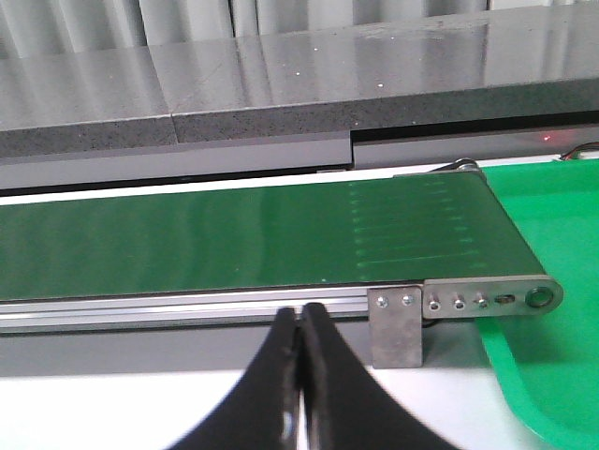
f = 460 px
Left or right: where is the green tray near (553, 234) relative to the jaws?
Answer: Right
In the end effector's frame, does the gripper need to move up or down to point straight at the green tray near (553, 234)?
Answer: Down
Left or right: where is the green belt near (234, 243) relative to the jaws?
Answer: Left
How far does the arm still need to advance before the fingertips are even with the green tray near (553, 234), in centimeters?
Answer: Approx. 30.0 centimeters
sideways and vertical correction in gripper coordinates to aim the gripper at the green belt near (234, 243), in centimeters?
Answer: Left 5.2 centimeters, then down 7.2 centimeters
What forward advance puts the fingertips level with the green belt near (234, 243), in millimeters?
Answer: Approx. 220 millimeters
